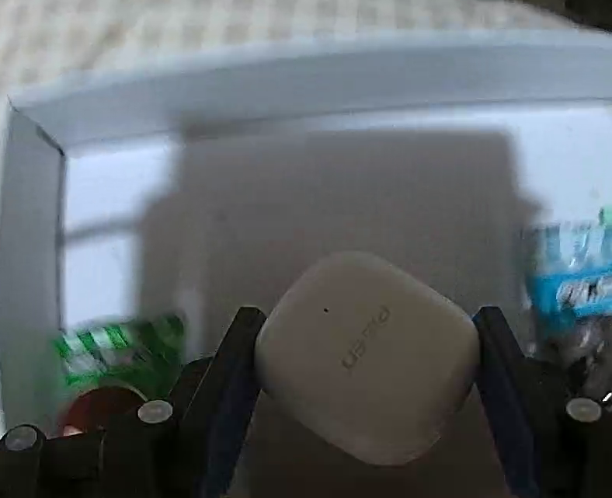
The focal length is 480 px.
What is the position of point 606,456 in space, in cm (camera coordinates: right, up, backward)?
(4.6, -3.5, -6.0)

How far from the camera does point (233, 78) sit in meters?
0.12

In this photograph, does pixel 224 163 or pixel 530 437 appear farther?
pixel 224 163

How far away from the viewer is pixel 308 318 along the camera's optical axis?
105 mm

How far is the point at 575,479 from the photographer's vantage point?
61 millimetres

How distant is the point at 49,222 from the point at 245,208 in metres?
0.06

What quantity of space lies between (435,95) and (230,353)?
9.6 cm

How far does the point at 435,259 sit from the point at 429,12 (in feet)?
0.30

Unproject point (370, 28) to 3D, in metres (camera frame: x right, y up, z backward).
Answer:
(0.021, 0.074, -0.147)

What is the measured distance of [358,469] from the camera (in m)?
0.12

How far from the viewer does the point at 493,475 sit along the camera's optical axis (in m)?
0.12

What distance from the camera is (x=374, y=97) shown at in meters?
0.14

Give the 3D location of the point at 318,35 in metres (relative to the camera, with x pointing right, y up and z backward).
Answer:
(0.003, 0.068, -0.143)

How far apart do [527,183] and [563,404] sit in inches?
3.37

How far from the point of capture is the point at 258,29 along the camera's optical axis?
0.14 meters

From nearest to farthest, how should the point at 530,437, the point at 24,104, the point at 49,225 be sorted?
the point at 530,437
the point at 24,104
the point at 49,225

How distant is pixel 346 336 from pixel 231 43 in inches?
3.81

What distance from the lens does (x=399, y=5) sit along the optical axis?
6.07 inches

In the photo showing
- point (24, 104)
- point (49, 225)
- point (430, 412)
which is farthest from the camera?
point (49, 225)

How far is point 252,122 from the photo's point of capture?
5.56 inches

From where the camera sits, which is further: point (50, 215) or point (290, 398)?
point (50, 215)

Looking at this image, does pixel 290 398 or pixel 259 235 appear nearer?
pixel 290 398

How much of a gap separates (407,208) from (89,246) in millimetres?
99
